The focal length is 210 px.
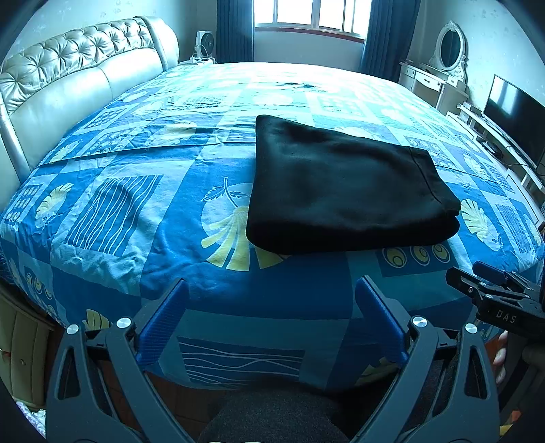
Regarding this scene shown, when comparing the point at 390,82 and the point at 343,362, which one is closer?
the point at 343,362

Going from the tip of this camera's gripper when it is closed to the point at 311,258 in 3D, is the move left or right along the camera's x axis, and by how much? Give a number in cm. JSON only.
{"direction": "right", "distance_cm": 4.2}

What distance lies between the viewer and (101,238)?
22.2 centimetres

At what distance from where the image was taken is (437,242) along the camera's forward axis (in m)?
0.232

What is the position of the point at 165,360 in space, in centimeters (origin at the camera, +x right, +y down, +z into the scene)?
(-13.6, 17.5, 19.8)

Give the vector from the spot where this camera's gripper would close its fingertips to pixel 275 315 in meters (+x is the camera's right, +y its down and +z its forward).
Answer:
(0.003, 0.055, 0.057)

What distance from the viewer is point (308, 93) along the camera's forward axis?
0.646m

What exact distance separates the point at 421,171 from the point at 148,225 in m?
0.406

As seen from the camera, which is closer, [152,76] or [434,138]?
[434,138]

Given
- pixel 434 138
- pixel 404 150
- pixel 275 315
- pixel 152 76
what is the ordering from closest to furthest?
pixel 275 315
pixel 404 150
pixel 434 138
pixel 152 76

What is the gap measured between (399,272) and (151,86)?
1.296m

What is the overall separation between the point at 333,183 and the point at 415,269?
0.489ft

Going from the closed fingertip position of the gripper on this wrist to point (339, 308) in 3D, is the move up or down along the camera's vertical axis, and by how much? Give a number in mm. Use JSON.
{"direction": "down", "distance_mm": 51}

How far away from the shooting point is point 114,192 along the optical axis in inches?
11.19

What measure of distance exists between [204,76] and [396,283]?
1.221 meters

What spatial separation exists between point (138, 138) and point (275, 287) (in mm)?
483

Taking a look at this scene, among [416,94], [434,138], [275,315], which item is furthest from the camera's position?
[416,94]

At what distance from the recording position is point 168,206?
0.261 meters

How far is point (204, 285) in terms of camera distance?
0.195 meters

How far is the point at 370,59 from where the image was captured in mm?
2056

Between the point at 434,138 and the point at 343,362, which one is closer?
the point at 343,362

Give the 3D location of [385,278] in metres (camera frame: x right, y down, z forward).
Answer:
(0.128, 0.064, 0.207)

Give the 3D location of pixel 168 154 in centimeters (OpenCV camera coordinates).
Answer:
(-20.0, -12.8, 35.8)

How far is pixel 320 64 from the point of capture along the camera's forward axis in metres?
2.315

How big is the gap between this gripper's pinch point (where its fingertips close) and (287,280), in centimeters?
7.7

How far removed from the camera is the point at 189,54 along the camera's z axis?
1.691m

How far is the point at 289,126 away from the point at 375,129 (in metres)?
0.304
